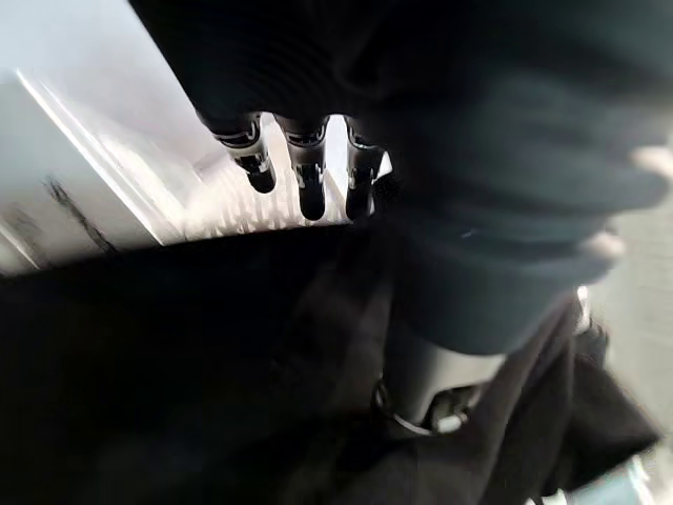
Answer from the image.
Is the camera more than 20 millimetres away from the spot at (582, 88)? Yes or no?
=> Yes
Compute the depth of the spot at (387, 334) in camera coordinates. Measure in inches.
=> 3.6 inches
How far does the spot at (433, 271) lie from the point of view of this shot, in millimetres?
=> 66 millimetres
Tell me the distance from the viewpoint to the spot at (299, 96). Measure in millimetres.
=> 75 millimetres
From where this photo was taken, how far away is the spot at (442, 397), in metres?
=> 0.087 metres
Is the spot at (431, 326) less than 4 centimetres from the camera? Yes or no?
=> No
